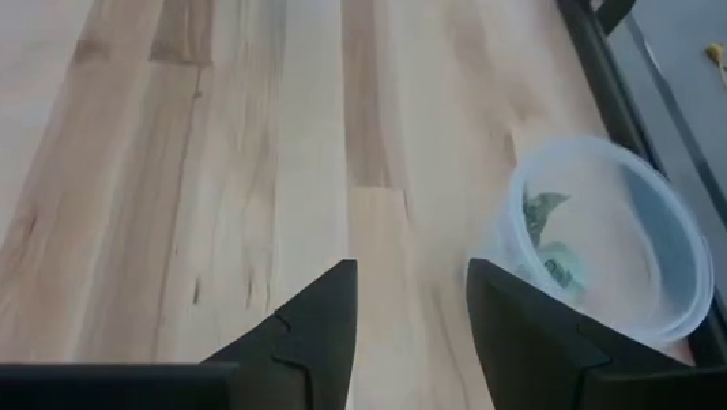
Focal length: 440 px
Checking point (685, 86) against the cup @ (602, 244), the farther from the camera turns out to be point (685, 86).
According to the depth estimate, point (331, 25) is 346 millimeters from the camera.
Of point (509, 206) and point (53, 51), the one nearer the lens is point (509, 206).
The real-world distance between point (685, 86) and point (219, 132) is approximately 2342 millimeters.
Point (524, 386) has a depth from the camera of 74 millimeters.
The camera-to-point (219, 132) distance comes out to 277 millimeters.
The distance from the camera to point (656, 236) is 230 millimeters.
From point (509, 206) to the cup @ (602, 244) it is 95 millimeters.
